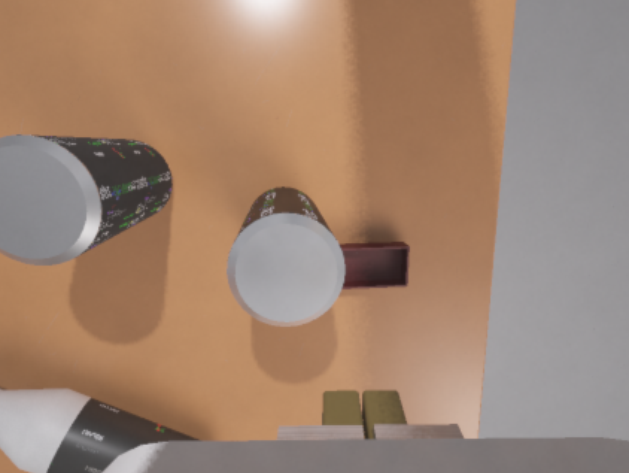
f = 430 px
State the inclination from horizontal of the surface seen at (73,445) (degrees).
33°
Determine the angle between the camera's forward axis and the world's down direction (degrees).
12°
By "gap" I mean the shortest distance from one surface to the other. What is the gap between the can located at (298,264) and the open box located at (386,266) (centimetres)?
0.4 cm
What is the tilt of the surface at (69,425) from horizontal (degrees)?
53°
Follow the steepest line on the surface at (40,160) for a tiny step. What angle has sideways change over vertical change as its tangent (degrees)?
89°
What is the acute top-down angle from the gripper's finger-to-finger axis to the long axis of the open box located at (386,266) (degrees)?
0°
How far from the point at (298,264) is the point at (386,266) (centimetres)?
15.6 cm
